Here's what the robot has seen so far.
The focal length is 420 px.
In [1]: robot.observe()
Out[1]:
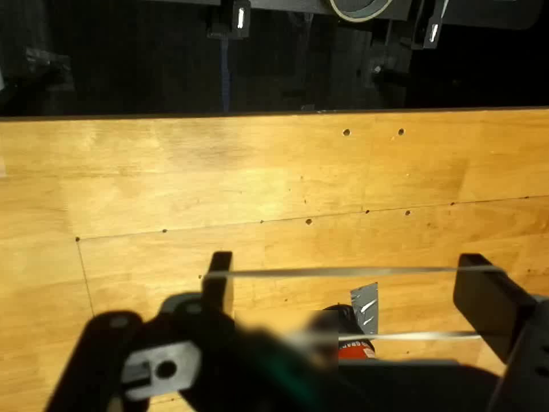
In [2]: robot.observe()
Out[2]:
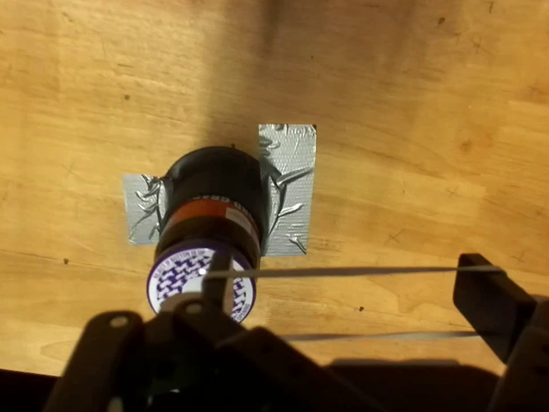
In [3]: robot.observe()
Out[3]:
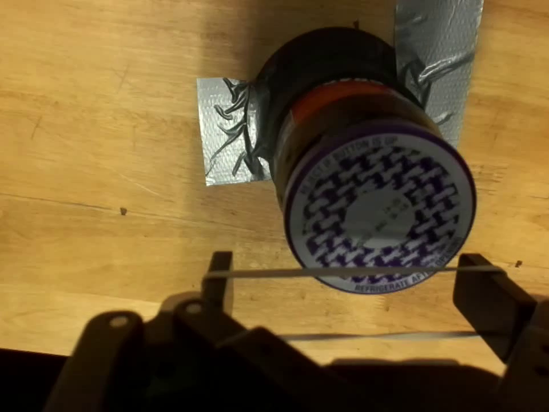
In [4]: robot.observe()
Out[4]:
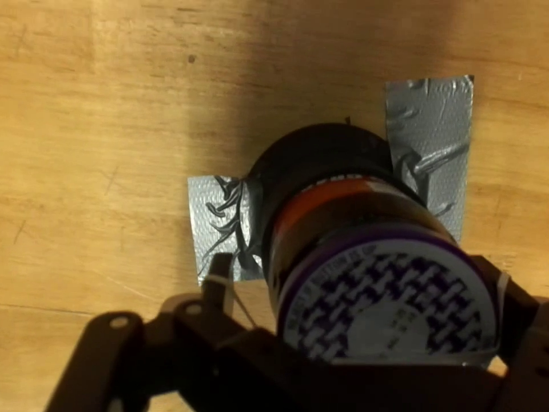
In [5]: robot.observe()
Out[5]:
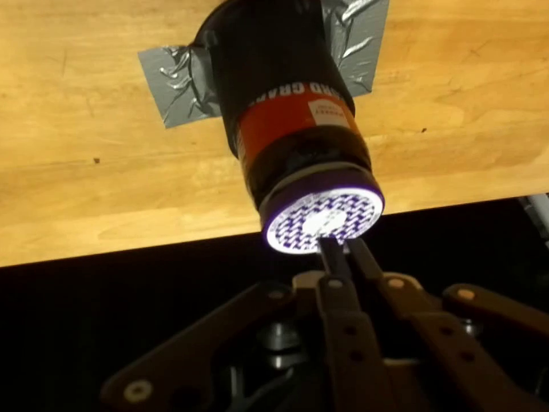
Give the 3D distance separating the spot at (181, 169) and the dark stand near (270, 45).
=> 16.1 centimeters
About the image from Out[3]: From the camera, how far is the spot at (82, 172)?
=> 28.1 centimeters
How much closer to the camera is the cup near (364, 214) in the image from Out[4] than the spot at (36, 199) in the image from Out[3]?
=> 15.0 centimeters
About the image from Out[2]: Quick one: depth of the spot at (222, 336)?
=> 10.1 centimeters
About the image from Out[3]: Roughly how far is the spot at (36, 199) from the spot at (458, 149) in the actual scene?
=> 28.8 centimeters
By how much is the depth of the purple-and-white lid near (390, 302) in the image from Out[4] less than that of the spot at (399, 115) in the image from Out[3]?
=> 2.0 centimeters
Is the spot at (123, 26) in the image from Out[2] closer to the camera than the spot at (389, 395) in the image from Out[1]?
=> no
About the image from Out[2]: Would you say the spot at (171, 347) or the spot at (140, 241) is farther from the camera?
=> the spot at (140, 241)
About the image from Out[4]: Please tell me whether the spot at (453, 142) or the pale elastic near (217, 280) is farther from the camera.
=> the spot at (453, 142)
